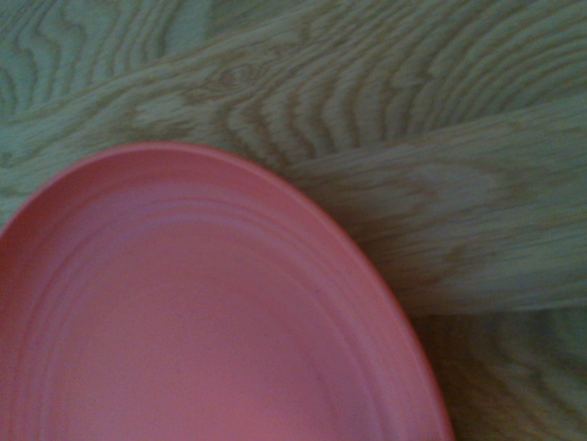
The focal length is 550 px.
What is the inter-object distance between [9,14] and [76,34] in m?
0.054

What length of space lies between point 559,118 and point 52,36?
0.219 metres

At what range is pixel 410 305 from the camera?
16.6 cm

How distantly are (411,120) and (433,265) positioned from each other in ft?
0.146

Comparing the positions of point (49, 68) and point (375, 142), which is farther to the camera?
point (49, 68)

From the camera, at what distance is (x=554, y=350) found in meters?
0.147

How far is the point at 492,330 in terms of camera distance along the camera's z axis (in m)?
0.154

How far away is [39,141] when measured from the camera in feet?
0.831

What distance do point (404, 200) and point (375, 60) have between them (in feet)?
0.153

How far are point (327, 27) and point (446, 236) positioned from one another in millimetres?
81

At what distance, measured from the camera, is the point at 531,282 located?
5.94 inches

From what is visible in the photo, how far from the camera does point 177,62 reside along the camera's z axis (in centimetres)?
22.0

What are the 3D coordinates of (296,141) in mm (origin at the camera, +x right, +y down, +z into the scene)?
(1, -25, 190)

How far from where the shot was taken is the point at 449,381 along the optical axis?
0.519ft

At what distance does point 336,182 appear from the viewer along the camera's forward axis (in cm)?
18.1

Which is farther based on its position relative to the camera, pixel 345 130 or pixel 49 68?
pixel 49 68

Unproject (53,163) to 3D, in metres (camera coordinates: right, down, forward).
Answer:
(-0.106, -0.023, 0.247)

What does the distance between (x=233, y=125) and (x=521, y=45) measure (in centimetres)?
9.8

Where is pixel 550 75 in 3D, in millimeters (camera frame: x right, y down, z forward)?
(70, -38, 154)

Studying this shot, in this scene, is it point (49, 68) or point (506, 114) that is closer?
point (506, 114)

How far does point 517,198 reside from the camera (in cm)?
15.5
